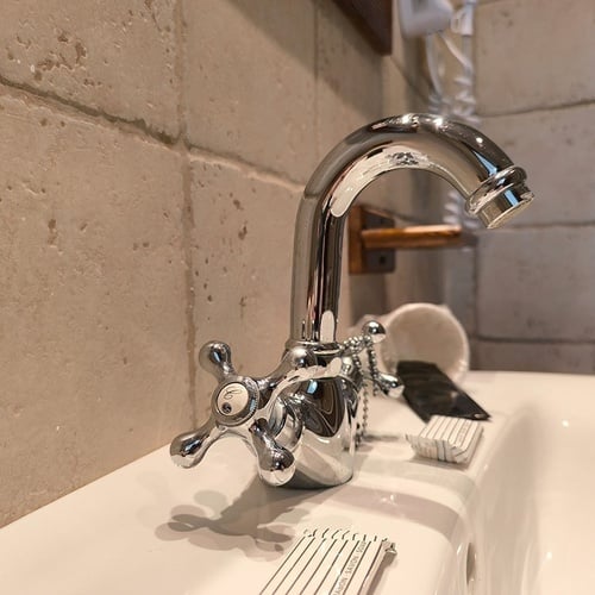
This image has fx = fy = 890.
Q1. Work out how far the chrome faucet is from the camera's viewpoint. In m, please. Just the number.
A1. 0.476

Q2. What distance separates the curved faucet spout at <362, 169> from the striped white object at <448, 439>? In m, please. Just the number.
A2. 0.170

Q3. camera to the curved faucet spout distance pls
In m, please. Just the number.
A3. 0.487

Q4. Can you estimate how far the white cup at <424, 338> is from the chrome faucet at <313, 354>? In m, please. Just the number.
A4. 0.312

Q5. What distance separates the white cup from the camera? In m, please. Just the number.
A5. 0.772

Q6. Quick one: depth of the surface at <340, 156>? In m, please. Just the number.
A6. 0.489

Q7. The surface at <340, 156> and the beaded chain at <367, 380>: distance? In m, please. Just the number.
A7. 0.153

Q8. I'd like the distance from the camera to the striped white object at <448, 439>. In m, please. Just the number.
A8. 0.532

